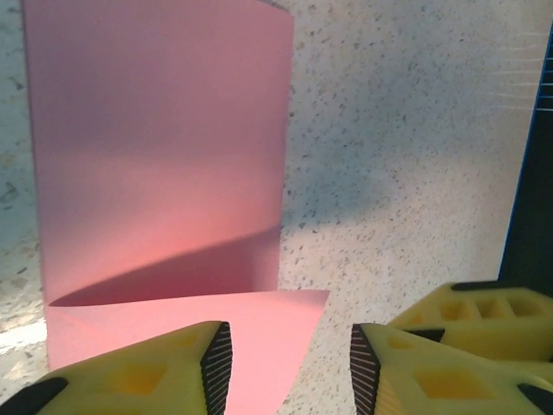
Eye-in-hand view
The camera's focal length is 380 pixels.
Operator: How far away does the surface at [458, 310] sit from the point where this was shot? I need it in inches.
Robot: 5.4 in.
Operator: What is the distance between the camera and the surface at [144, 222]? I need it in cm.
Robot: 12.8 cm.
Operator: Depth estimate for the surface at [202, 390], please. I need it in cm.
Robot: 7.0 cm.
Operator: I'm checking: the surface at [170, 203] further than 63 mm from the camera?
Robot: Yes.
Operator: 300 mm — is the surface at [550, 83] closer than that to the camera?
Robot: No.
